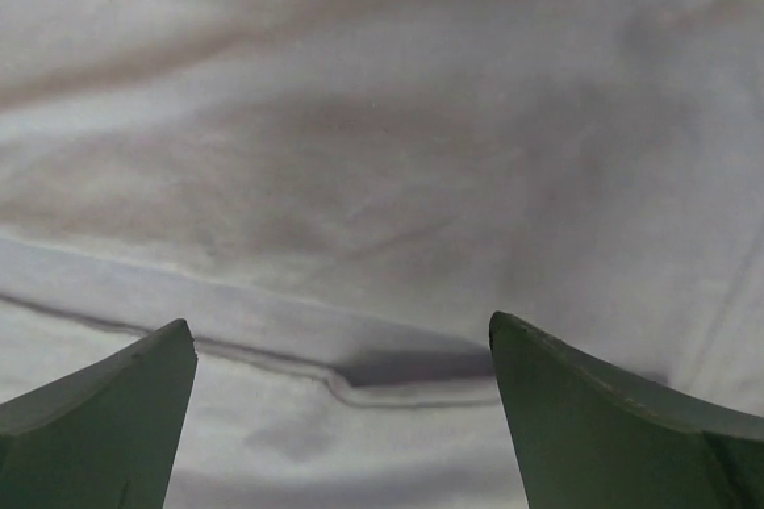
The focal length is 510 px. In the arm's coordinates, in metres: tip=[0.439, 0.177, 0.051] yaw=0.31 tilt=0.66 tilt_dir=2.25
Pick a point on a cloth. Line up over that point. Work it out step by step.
Cloth: pixel (346, 142)
Going straight down, the gripper lands at: (371, 290)
Error right in the picture ≈ -0.009 m
Error up in the picture ≈ 0.051 m
Picture right, in the arm's axes = (cos(yaw), sin(yaw)) = (cos(0.31), sin(0.31)) = (0.952, 0.305)
Picture up, in the arm's axes = (-sin(yaw), cos(yaw)) = (-0.305, 0.952)
Move = error right · picture right + error up · picture up = -0.009 · (0.952, 0.305) + 0.051 · (-0.305, 0.952) = (-0.024, 0.046) m
Goal = tip + move = (0.439, 0.177) + (-0.024, 0.046) = (0.415, 0.223) m
Distance to move = √((-0.024)² + 0.046²) = 0.052 m
Lined up to begin with (within 0.02 m)? 0.052 ≥ 0.02, so no
